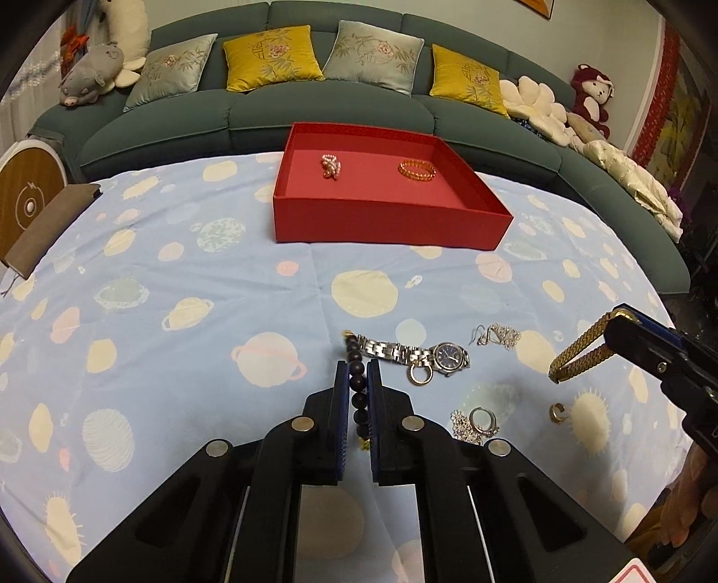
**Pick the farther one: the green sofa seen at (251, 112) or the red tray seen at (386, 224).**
The green sofa.

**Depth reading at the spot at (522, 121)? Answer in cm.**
That's 101 centimetres.

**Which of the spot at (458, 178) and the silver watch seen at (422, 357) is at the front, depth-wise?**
The silver watch seen at (422, 357) is closest.

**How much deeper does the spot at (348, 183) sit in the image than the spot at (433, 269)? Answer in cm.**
Around 8 centimetres, I think.

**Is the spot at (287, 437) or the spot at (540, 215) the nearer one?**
Going with the spot at (287, 437).

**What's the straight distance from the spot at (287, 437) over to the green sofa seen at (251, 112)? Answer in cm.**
Around 95 centimetres.

